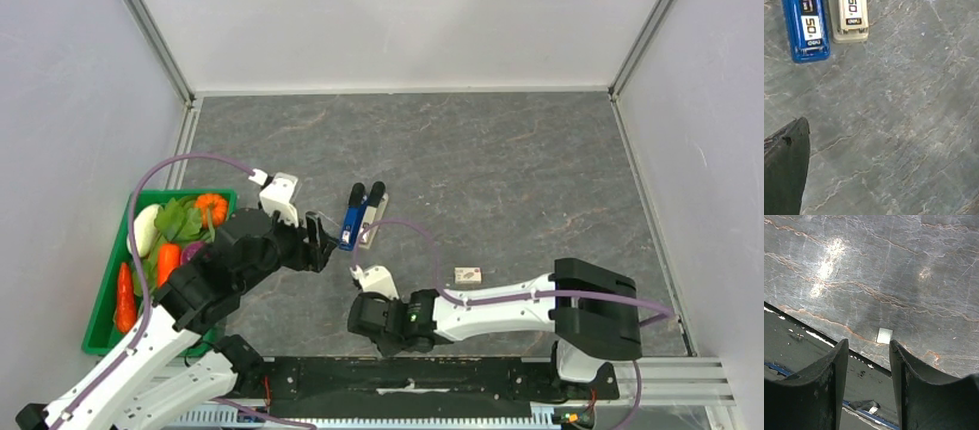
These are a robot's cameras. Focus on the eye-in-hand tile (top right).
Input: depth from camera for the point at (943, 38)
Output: Approximately 39.5 centimeters.
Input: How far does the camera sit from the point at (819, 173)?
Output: Approximately 35.9 centimeters.
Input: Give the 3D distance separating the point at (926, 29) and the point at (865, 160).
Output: Approximately 13.4 centimeters.
